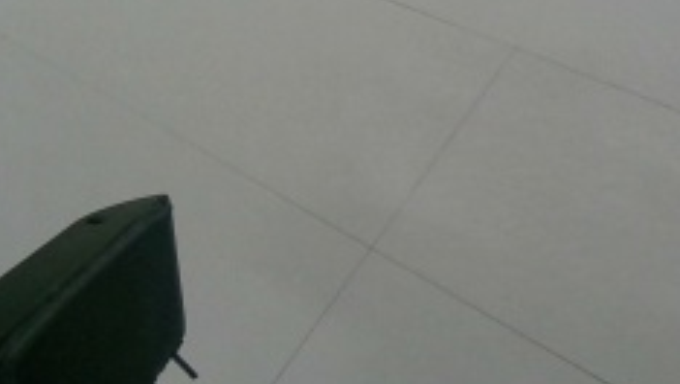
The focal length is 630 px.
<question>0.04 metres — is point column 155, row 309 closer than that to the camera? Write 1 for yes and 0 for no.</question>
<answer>0</answer>
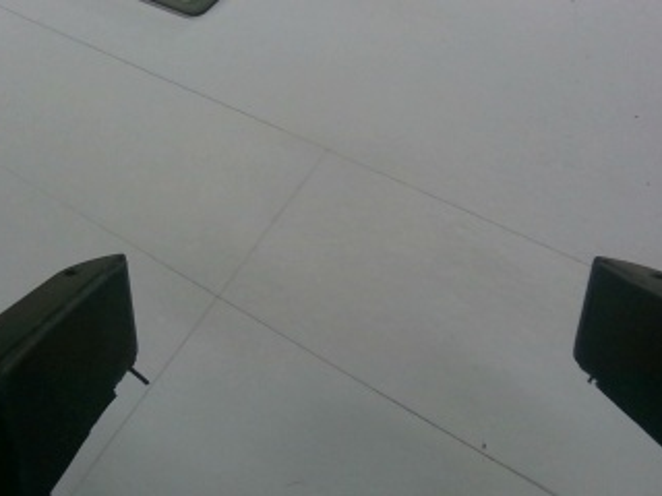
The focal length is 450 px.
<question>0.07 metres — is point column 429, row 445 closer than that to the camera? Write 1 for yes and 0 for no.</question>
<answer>0</answer>
